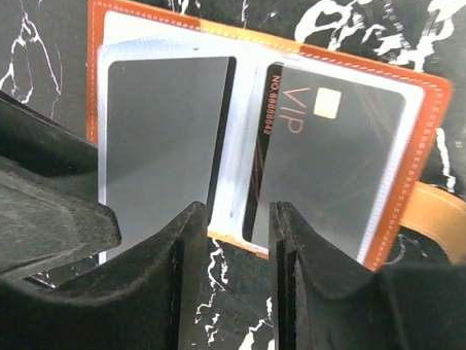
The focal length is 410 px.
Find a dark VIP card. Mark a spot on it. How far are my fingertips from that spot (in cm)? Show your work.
Where the fingertips would meet: pixel (236, 209), depth: about 14.9 cm
Dark VIP card: pixel (327, 129), depth: about 16.0 cm
Ahead = object depth - fingertip depth = 16.0 - 14.9 = 1.1 cm
Right of the fingertips: about 3.5 cm
Down from the fingertips: about -3.0 cm
Distance = sqrt(ahead^2 + right^2 + down^2) = sqrt(1.1^2 + 3.5^2 + (-3.0)^2) = 4.7 cm
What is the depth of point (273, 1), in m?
0.158
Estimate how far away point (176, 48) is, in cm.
16.7
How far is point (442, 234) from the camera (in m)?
0.159
